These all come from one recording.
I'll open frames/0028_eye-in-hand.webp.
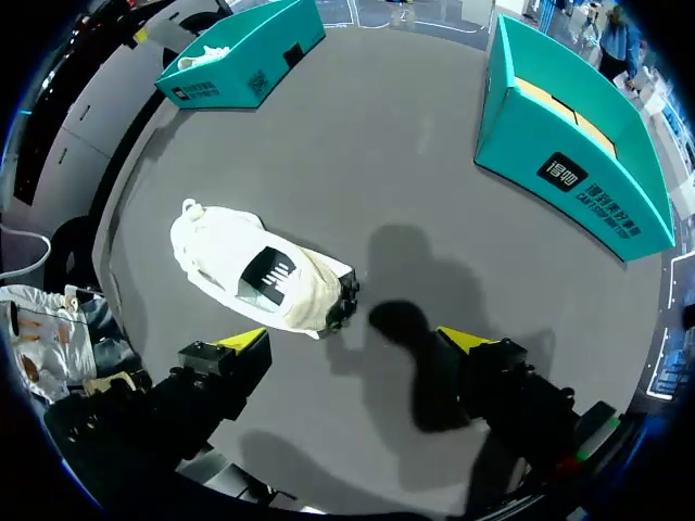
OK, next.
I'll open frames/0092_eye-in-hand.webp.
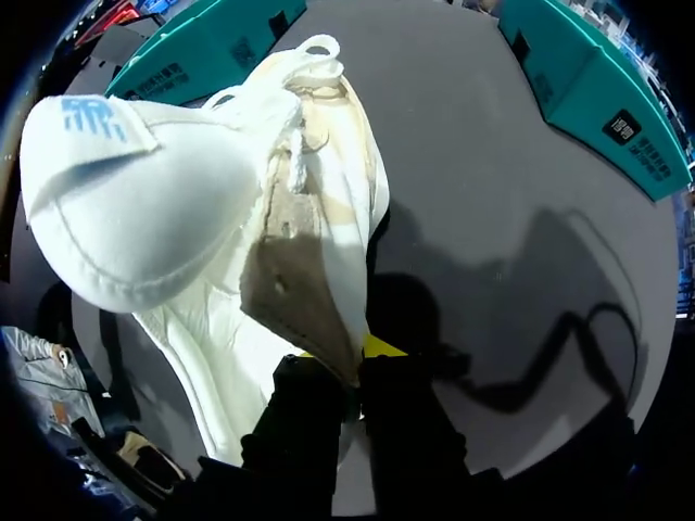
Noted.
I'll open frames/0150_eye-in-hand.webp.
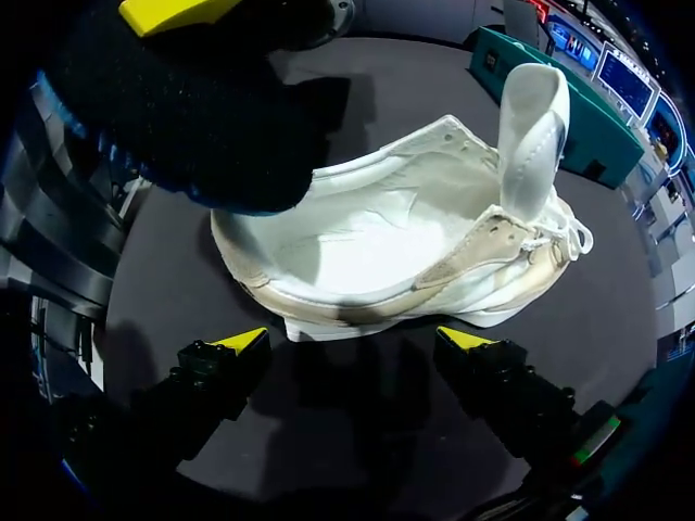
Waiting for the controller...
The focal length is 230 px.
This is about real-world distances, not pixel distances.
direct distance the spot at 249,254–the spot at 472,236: 83 millimetres.
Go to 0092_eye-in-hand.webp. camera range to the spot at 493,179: 172 millimetres.
